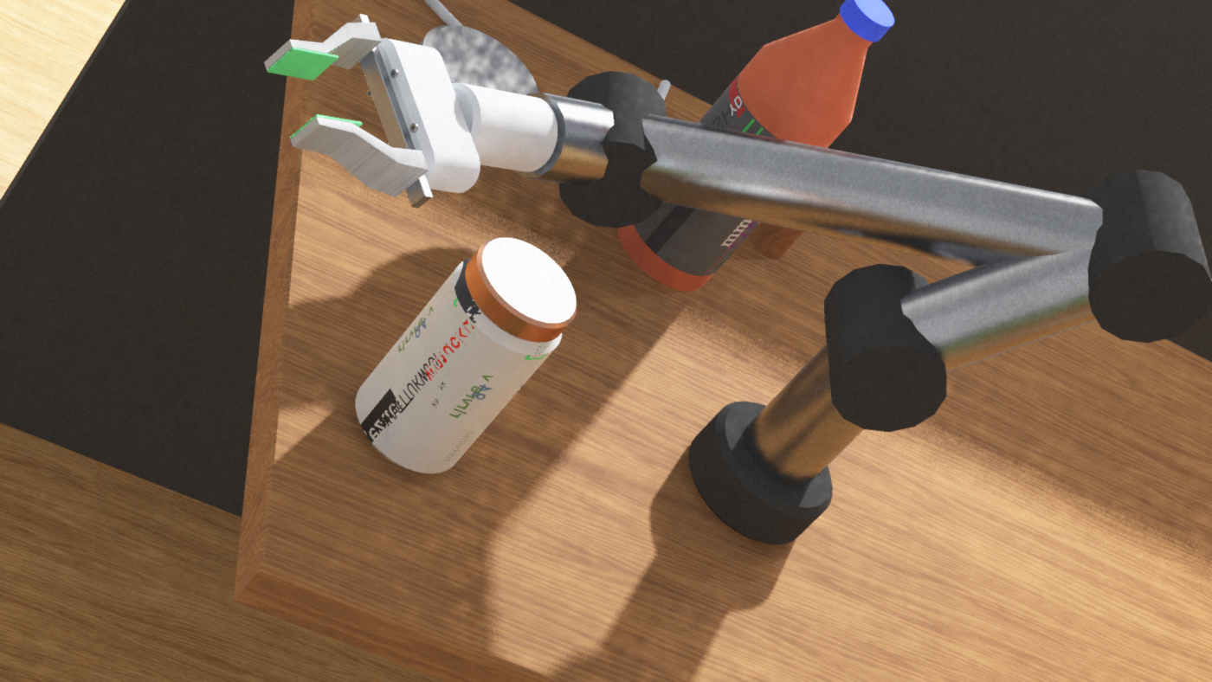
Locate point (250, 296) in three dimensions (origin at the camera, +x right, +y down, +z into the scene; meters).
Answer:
(-0.320, -0.040, 2.173)

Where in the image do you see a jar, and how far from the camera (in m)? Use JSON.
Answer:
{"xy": [466, 355], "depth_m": 1.194}

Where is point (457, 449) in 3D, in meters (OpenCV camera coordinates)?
(-0.076, 0.056, 1.243)

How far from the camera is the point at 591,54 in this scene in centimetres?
163.5

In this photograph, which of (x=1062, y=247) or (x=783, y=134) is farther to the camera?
(x=783, y=134)

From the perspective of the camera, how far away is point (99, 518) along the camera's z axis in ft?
7.425

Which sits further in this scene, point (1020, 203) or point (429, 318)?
point (1020, 203)

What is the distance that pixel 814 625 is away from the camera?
136.5 cm

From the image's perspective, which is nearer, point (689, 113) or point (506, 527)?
point (506, 527)

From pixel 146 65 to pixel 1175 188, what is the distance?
990mm

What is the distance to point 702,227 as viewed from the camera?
57.96 inches

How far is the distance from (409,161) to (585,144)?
149 millimetres

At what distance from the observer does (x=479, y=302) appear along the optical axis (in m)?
1.184

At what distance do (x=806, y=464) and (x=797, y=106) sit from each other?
213 mm

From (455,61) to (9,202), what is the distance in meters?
0.757

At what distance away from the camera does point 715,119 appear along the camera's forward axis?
1.451m

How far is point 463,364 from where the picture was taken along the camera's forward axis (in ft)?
3.928

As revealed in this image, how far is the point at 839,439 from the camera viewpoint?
4.428ft
